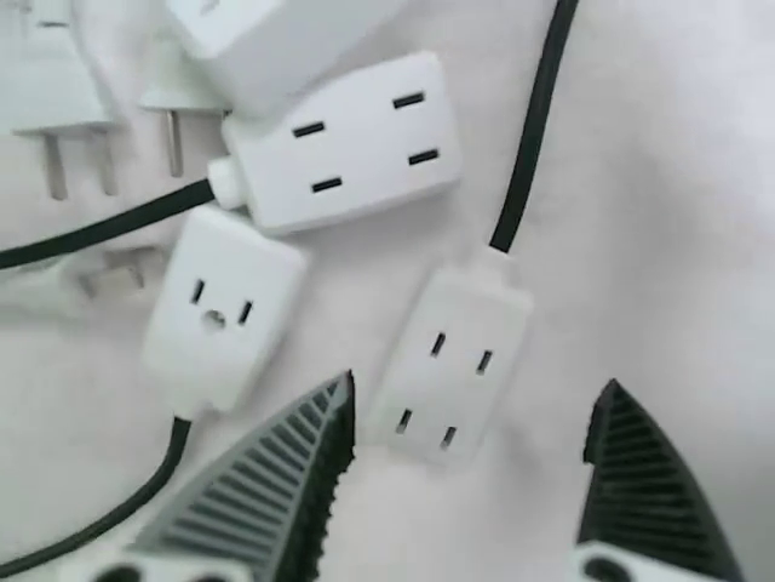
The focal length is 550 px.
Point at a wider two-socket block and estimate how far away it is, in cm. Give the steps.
Location: (340, 138)
Endpoints: (243, 182), (452, 112)
Span in the image = √((452 − 243)² + (182 − 112)²) = 220 px
Physical span ≈ 5.2 cm
Depth = focal length × physical span ÷ span in the image = 550 × 5.2 ÷ 220 = 13.0 cm
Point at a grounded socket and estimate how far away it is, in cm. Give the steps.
Location: (219, 304)
Endpoints: (159, 297), (279, 343)
Span in the image = √((279 − 159)² + (343 − 297)²) = 129 px
Physical span ≈ 3.3 cm
Depth = focal length × physical span ÷ span in the image = 550 × 3.3 ÷ 129 = 14.1 cm
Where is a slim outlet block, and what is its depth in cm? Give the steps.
Location: (447, 380)
Endpoints: (411, 457), (500, 253)
Span in the image = √((500 − 411)² + (457 − 253)²) = 223 px
Physical span ≈ 6.5 cm
Depth = focal length × physical span ÷ span in the image = 550 × 6.5 ÷ 223 = 16.0 cm
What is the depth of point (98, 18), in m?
0.14
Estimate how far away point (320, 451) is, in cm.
10.1
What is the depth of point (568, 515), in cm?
17.8
